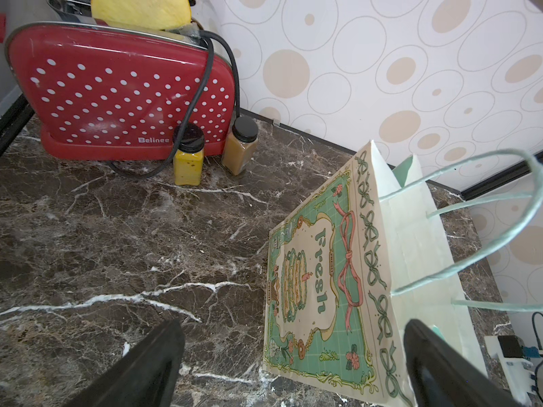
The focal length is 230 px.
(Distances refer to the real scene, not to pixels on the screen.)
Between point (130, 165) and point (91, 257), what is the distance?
0.147 m

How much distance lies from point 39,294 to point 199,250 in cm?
18.7

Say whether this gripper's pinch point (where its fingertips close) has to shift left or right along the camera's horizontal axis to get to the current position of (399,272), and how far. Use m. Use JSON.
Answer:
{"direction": "right", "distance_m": 0.088}

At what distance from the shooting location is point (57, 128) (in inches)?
12.73

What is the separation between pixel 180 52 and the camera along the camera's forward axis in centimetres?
29.0

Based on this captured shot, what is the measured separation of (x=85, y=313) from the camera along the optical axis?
1.009ft

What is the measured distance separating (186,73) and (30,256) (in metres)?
0.294

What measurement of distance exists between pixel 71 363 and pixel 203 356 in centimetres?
14.6

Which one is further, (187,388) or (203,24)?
(203,24)

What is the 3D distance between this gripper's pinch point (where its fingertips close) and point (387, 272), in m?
0.104

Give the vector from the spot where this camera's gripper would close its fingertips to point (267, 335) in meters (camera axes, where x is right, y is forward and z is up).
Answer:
(-0.013, 0.260, -0.142)

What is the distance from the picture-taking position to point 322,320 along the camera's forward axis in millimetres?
230

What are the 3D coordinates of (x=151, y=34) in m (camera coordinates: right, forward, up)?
(-0.138, 0.277, 0.185)

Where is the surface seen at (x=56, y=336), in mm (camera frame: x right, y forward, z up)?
(-252, 292, -147)

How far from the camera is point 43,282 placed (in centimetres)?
30.9

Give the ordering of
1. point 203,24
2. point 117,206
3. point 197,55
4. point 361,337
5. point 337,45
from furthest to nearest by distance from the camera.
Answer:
1. point 337,45
2. point 117,206
3. point 203,24
4. point 197,55
5. point 361,337

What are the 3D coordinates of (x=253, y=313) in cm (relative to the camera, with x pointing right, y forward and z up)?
(-2.7, 36.9, -16.5)

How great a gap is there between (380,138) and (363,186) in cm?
50.1

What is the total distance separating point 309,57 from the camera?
473mm

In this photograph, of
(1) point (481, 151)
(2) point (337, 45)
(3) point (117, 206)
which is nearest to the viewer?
(3) point (117, 206)

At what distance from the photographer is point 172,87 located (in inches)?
12.26

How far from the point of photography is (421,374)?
0.079m

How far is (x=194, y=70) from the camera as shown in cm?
30.3

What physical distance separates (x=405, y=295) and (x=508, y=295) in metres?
0.804

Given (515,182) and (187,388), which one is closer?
(187,388)

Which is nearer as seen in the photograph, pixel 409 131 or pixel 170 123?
pixel 170 123

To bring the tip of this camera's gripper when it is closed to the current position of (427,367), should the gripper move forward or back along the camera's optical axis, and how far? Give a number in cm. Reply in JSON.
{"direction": "back", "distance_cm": 2.0}
